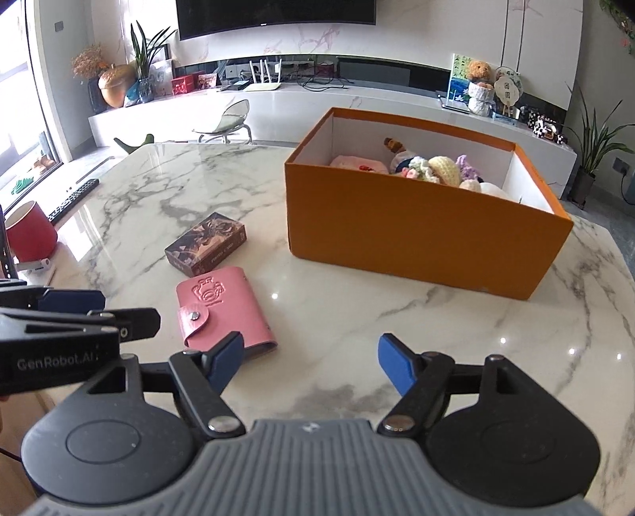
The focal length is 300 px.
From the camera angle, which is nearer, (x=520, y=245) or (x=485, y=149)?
(x=520, y=245)

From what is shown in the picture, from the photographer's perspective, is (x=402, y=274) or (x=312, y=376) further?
(x=402, y=274)

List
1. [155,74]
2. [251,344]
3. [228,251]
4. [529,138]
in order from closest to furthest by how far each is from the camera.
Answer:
[251,344] → [228,251] → [529,138] → [155,74]

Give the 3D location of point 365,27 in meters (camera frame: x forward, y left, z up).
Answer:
(1.184, -0.279, 1.279)

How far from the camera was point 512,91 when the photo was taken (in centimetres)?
109.0

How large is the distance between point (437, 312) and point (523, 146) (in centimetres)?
143.9

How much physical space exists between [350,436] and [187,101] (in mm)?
1936

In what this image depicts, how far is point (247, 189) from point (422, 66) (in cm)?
146.5

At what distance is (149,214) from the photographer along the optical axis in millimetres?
413

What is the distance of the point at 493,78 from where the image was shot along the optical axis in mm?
1102

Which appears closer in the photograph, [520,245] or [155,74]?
[520,245]

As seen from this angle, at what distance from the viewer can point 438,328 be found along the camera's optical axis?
27.0 centimetres

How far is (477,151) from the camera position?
37.5 cm

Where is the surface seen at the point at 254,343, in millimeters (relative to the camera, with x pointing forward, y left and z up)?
(241, 49, -64)

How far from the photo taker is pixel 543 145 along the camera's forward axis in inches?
42.74

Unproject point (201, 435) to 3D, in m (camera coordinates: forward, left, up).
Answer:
(0.055, 0.024, -0.037)

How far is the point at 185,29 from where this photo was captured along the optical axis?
49.91 inches

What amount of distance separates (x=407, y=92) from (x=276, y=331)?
1.630 metres

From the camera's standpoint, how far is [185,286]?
0.282 meters

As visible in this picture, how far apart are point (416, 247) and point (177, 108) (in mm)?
1850

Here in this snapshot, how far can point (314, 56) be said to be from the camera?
140.0 centimetres

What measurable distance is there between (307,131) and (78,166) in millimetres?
1837

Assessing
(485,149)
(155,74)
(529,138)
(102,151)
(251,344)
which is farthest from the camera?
(102,151)
